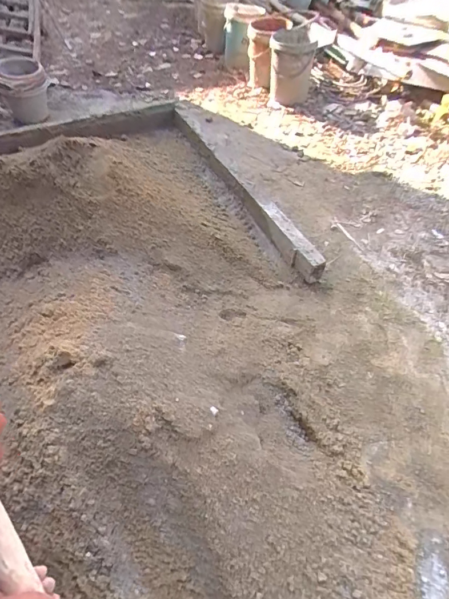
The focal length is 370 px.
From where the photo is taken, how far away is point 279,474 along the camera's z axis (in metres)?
0.891

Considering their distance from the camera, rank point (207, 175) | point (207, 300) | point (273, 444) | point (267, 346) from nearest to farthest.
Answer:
point (273, 444) → point (267, 346) → point (207, 300) → point (207, 175)

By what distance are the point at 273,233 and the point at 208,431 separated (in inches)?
41.36

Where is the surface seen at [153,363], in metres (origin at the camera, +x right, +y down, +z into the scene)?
(-0.165, 0.149, 0.849)

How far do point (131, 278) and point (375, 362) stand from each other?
0.921 m

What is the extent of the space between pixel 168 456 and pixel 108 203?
40.36 inches

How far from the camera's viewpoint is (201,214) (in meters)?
1.628

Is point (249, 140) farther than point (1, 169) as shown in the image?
Yes

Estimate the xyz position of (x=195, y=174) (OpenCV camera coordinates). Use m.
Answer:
(-0.159, -0.686, 2.015)

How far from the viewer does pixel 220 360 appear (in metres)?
1.026

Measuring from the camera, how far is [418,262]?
65.51 inches

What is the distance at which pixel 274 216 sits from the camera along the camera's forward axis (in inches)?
64.23

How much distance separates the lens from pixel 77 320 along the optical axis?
3.368 feet

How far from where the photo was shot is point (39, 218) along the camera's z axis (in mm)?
1403

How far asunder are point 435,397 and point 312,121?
187.0cm

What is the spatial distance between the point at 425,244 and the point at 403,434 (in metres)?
0.964

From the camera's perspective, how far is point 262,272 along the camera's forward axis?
1528 mm

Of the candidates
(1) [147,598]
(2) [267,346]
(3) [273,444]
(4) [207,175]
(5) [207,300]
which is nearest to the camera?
(1) [147,598]

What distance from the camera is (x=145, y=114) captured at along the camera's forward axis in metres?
2.194

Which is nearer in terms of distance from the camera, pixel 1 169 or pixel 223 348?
pixel 223 348

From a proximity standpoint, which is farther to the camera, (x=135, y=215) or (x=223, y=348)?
(x=135, y=215)

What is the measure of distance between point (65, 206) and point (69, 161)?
0.617ft

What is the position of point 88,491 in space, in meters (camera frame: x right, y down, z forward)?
(-0.260, 0.368, 0.702)
